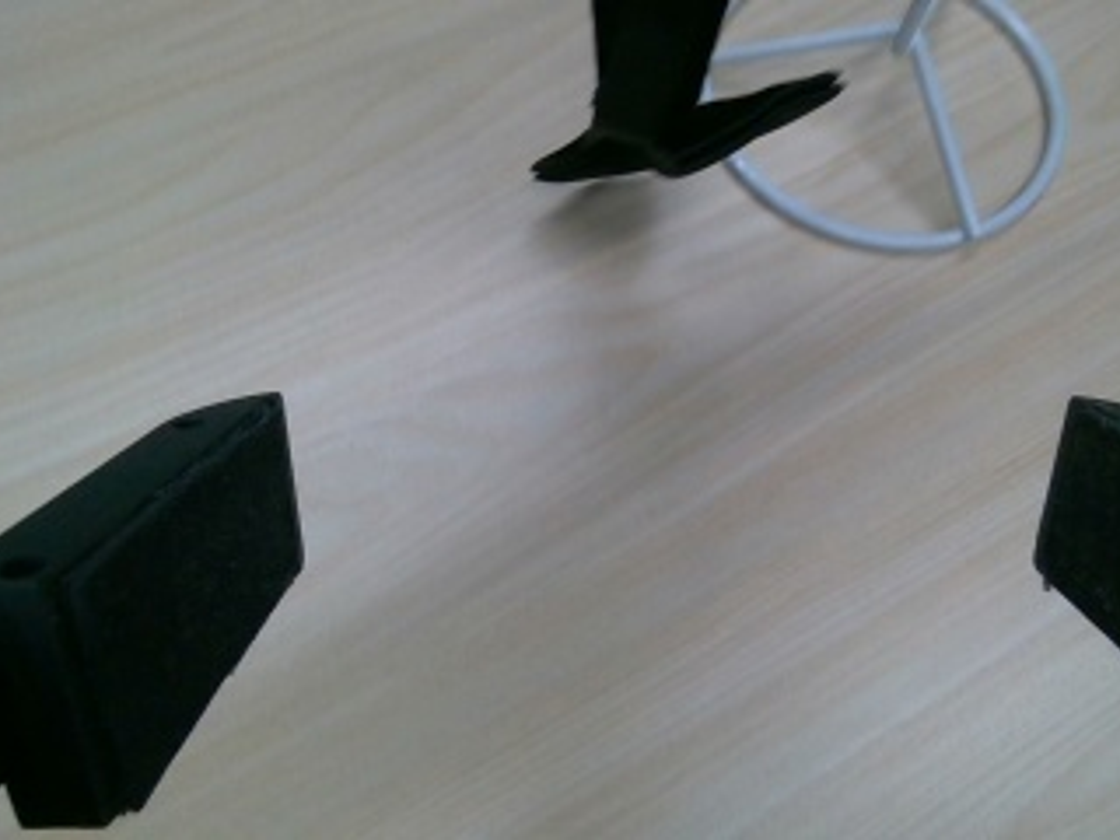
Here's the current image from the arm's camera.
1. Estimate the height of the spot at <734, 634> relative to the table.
0.0 cm
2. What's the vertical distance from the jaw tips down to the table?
12.0 cm
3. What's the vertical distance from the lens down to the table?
22.5 cm
